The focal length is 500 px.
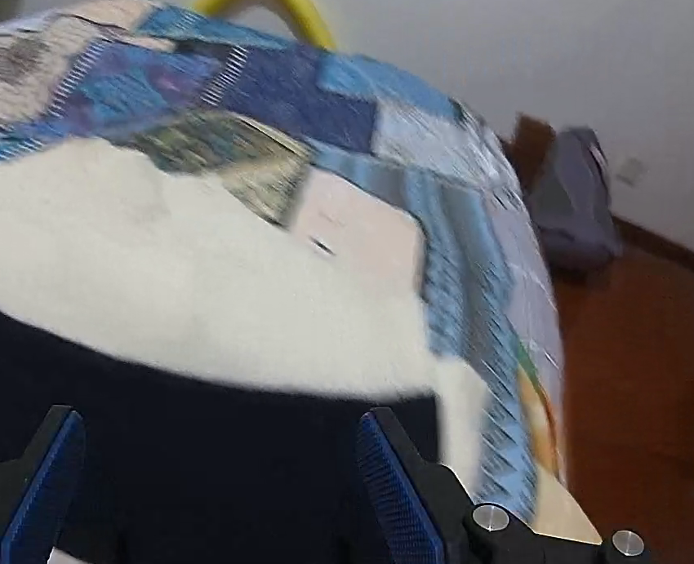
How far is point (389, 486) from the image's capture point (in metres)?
0.09

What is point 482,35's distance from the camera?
1328mm

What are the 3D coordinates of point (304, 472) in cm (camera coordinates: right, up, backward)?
(-1.5, -7.7, -19.4)

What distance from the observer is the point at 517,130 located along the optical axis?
2.834 feet

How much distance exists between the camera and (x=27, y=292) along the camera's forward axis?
224 millimetres

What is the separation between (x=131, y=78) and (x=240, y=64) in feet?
0.50

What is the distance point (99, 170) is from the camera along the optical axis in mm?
309

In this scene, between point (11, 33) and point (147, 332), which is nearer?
point (147, 332)

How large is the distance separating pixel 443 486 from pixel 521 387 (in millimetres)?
244

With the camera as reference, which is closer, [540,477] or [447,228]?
[540,477]

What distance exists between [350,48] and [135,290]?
4.457 feet

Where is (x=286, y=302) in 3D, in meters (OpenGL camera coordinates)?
(-0.032, -0.011, -0.268)

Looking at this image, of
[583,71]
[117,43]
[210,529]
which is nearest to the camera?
[210,529]

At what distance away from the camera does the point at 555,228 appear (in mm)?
1258

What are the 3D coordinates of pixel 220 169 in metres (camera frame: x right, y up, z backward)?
(-0.093, 0.086, -0.365)

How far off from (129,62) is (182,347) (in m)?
0.54

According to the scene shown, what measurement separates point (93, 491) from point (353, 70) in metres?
0.64

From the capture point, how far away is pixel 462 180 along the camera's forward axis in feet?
1.76

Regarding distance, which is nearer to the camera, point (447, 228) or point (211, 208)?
point (211, 208)

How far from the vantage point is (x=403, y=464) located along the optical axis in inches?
3.67

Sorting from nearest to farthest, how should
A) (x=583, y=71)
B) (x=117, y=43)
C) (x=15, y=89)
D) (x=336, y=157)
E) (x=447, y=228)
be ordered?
(x=447, y=228)
(x=336, y=157)
(x=15, y=89)
(x=117, y=43)
(x=583, y=71)

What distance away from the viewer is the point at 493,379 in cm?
28.2

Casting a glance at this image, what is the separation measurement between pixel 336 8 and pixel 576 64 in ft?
2.44
